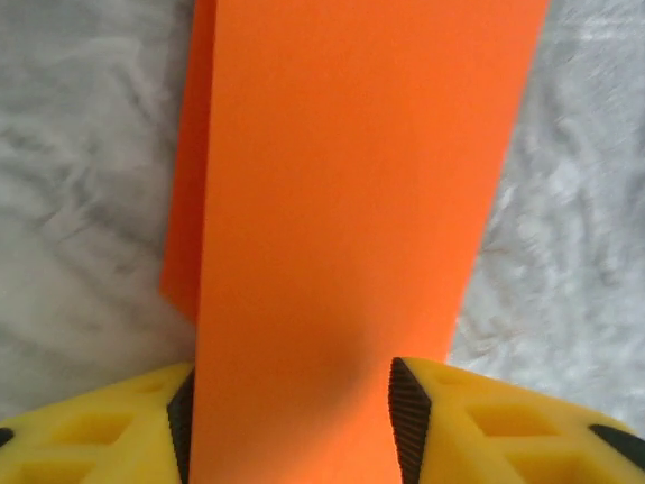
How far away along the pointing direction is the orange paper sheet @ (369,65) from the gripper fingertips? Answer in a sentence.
The gripper's remaining advance to be level with the orange paper sheet @ (369,65) is 2.3 cm.
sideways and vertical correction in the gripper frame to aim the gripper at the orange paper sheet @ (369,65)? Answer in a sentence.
Aligning the claw with the orange paper sheet @ (369,65) in the gripper's frame takes 1.4 cm right and 6.1 cm up.
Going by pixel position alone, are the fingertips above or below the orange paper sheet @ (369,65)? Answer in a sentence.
In the image, the fingertips are below the orange paper sheet @ (369,65).
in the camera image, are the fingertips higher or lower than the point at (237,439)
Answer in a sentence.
In the camera image, the fingertips appear higher than the point at (237,439).
